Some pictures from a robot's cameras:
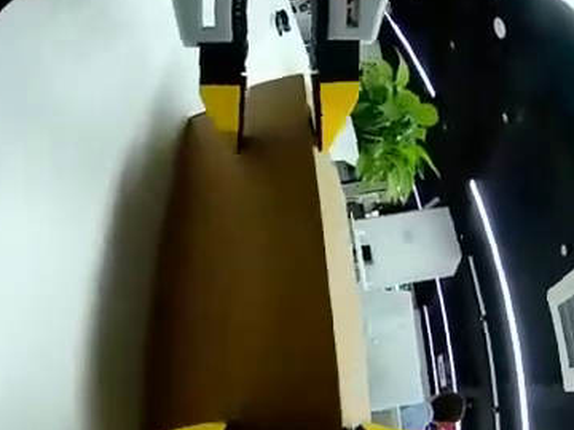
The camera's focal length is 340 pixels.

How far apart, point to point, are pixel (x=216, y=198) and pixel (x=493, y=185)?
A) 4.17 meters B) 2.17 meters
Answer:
A
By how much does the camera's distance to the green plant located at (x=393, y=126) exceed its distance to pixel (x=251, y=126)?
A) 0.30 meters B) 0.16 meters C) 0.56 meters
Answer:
C
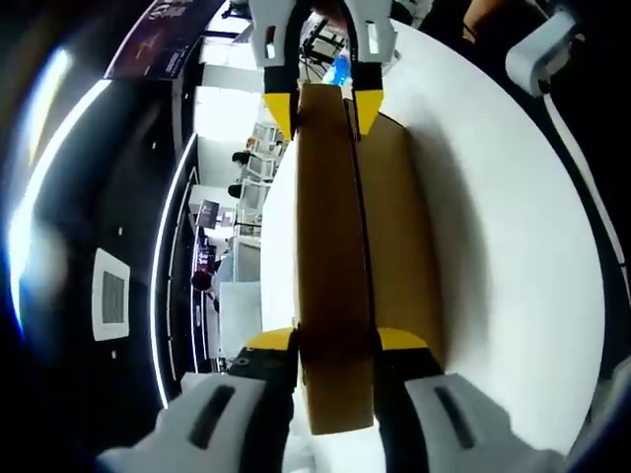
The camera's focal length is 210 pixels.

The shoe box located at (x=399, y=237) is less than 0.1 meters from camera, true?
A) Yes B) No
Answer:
B
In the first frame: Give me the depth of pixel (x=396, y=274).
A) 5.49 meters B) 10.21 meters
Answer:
A
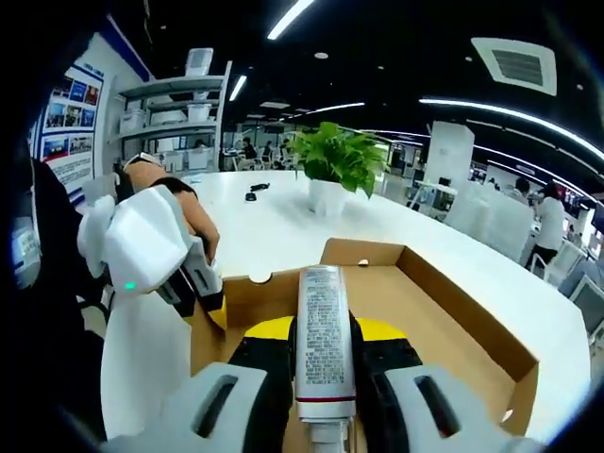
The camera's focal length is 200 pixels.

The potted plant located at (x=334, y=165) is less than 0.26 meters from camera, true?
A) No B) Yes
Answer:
A
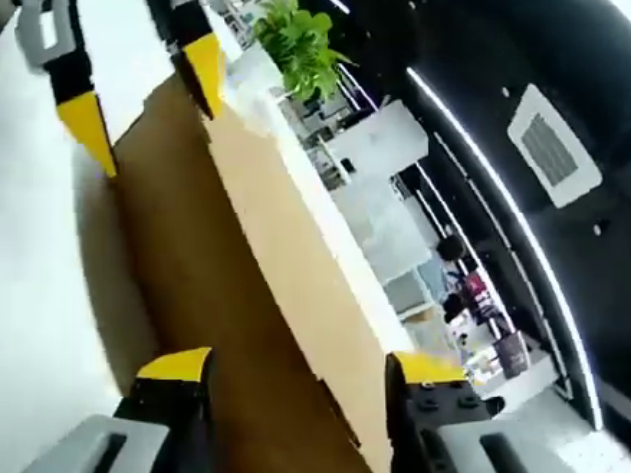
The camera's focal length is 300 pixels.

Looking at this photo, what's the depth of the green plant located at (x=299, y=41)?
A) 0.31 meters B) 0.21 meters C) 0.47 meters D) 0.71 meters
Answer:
D
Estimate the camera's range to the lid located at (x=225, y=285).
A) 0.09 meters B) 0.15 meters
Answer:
B
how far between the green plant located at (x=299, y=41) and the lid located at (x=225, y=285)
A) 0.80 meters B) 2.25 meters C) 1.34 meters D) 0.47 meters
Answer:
A
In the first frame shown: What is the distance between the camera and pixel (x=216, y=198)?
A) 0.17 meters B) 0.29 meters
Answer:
A
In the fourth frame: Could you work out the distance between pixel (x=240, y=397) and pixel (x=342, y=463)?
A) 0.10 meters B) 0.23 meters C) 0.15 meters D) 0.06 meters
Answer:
D
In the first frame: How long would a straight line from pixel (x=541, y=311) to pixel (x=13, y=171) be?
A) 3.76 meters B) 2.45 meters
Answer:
A
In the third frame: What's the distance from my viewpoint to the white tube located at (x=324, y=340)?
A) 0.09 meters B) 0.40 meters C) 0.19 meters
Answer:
A
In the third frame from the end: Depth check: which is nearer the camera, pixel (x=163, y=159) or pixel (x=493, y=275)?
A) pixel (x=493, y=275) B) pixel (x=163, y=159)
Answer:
A
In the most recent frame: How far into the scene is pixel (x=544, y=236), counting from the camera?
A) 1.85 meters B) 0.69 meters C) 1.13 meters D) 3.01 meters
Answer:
D
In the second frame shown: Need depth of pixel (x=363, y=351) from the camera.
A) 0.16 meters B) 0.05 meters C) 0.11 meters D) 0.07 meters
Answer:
C
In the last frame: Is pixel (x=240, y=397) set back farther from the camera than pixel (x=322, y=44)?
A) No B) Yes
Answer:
A
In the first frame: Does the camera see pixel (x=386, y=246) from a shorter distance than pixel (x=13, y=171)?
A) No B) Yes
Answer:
A
